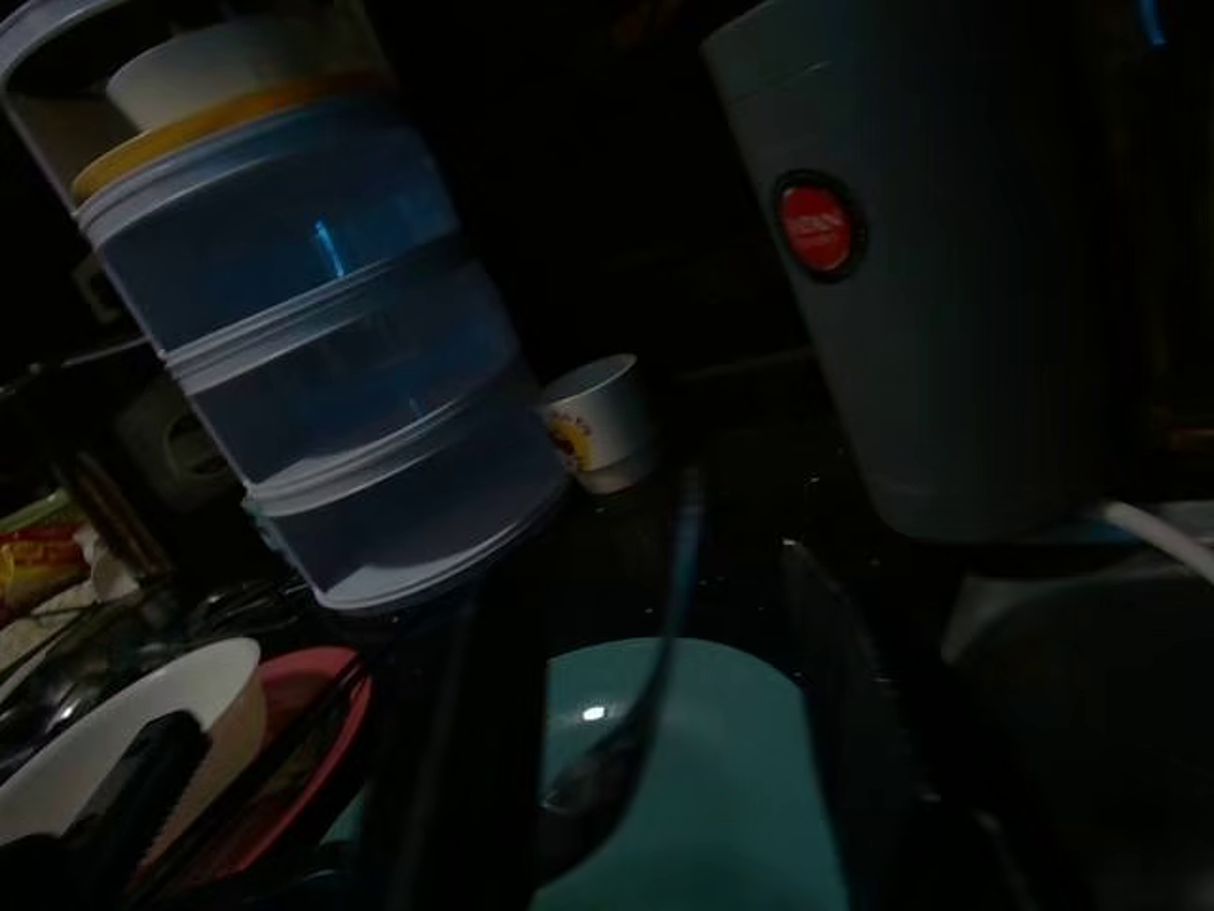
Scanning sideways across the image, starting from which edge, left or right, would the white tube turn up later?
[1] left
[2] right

[1]

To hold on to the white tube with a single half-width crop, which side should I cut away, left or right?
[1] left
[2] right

[1]

